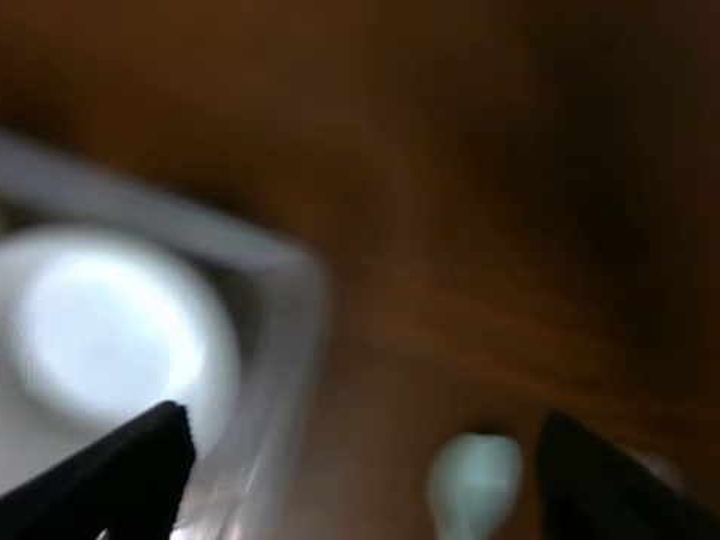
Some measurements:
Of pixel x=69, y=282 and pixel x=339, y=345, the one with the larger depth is pixel x=339, y=345.
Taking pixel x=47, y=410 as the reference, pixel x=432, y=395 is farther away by 0.043 m.
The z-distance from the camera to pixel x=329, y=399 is 0.269 m.
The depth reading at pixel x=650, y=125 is 0.284 m.
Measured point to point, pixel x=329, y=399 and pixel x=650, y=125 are 0.245 m apart.
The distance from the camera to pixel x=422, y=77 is 0.275 m.
